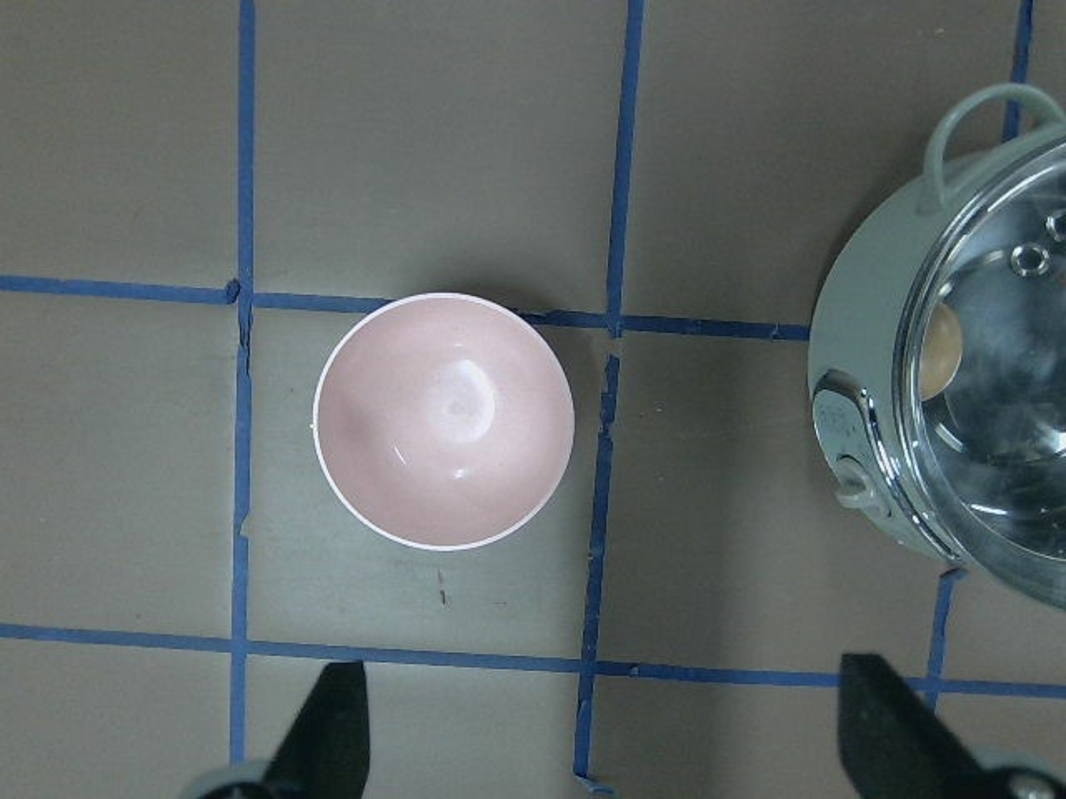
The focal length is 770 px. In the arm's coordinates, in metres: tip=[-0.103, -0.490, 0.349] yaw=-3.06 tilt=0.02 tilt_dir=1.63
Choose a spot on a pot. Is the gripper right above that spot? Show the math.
Pot: pixel (938, 365)
Where the gripper would land: (558, 435)
Gap right in the image ~ 0.212 m
Gap up in the image ~ 0.043 m
Image right, in the arm's axes = (cos(yaw), sin(yaw)) = (cos(-3.06), sin(-3.06)) = (-0.997, -0.082)
Image up, in the arm's axes = (-sin(yaw), cos(yaw)) = (0.082, -0.997)
Move = gap right * image right + gap up * image up = 0.212 * (-0.997, -0.082) + 0.043 * (0.082, -0.997) = (-0.208, -0.060) m
Goal = tip + move = (-0.103, -0.490) + (-0.208, -0.060) = (-0.311, -0.550) m
Length of the move = sqrt((-0.208)**2 + (-0.060)**2) = 0.216 m
Lined up (within 0.02 m)? 0.216 >= 0.02, so no
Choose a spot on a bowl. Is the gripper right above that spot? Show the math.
Bowl: pixel (442, 425)
Where the gripper would land: (558, 435)
Gap right in the image ~ -0.075 m
Gap up in the image ~ 0.001 m
Image right, in the arm's axes = (cos(yaw), sin(yaw)) = (cos(-3.06), sin(-3.06)) = (-0.997, -0.082)
Image up, in the arm's axes = (-sin(yaw), cos(yaw)) = (0.082, -0.997)
Move = gap right * image right + gap up * image up = -0.075 * (-0.997, -0.082) + 0.001 * (0.082, -0.997) = (0.075, 0.005) m
Goal = tip + move = (-0.103, -0.490) + (0.075, 0.005) = (-0.028, -0.485) m
Length of the move = sqrt(0.075**2 + 0.005**2) = 0.075 m
Lined up (within 0.02 m)? 0.075 >= 0.02, so no
